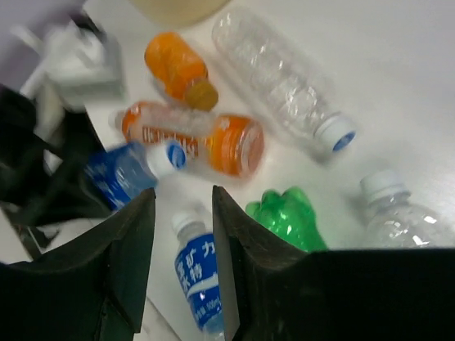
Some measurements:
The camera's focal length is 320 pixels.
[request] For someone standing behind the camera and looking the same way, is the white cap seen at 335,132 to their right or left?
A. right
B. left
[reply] A. right
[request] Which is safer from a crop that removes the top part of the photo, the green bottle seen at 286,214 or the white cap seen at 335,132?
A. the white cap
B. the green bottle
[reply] B. the green bottle
